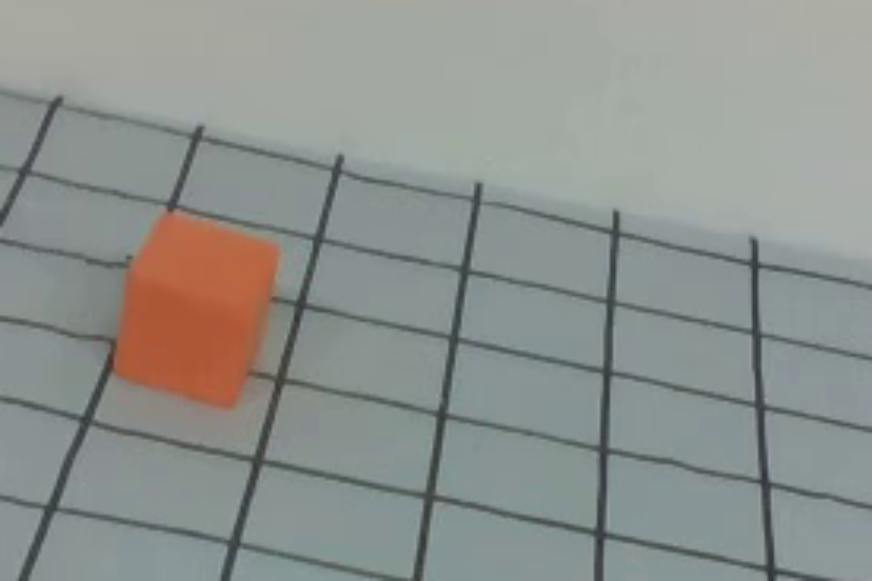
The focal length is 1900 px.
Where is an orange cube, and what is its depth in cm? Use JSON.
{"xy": [197, 292], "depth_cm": 51.4}
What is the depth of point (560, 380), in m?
0.572
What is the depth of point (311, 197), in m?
0.624
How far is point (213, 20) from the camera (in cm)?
62.7
